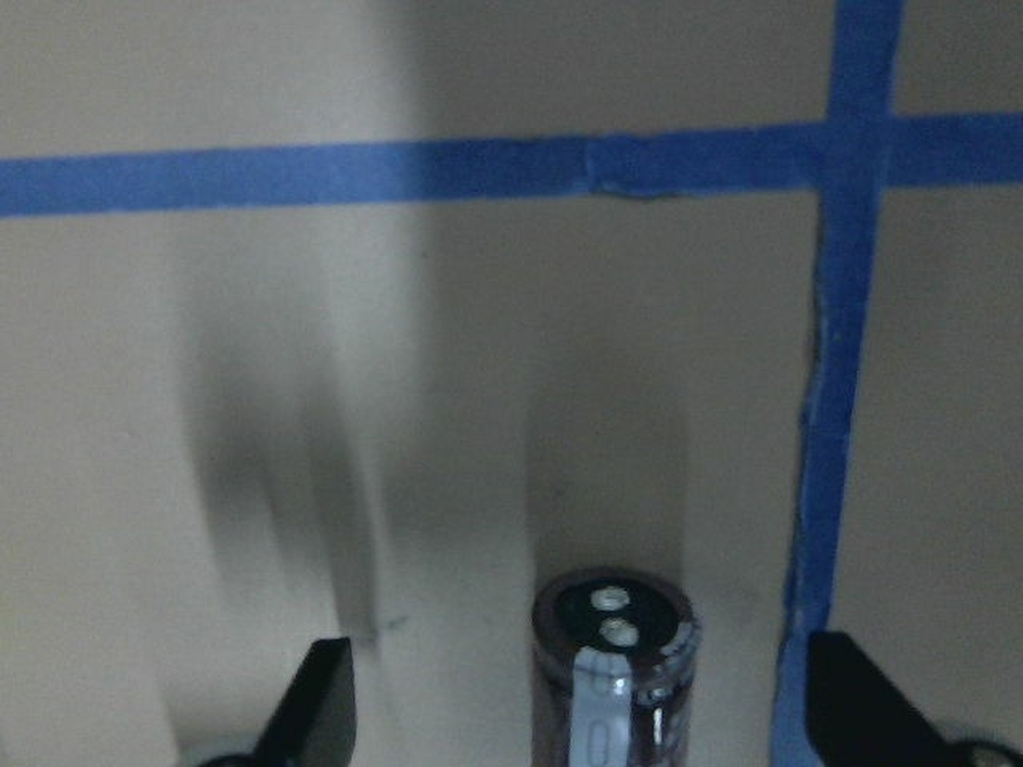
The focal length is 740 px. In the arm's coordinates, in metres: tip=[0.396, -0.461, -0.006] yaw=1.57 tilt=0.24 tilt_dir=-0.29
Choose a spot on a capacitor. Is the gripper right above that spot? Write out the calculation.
Capacitor: at (616, 673)
Going straight down, the gripper lands at: (573, 651)
Offset right in the image ≈ 0.006 m
Offset up in the image ≈ 0.024 m (as if seen from straight overhead; perspective puts the point's pixel below the landing spot)
Image right, in the arm's axes = (cos(yaw), sin(yaw)) = (cos(1.57), sin(1.57)) = (0.001, 1.000)
Image up, in the arm's axes = (-sin(yaw), cos(yaw)) = (-1.000, 0.001)
Move = offset right * image right + offset up * image up = 0.006 * (0.001, 1.000) + 0.024 * (-1.000, 0.001) = (-0.024, 0.006) m
New position = tip + move = (0.396, -0.461) + (-0.024, 0.006) = (0.372, -0.455) m
Distance to move = sqrt((-0.024)^2 + 0.006^2) = 0.025 m
Lined up (within 0.02 m)? 0.025 >= 0.02, so no
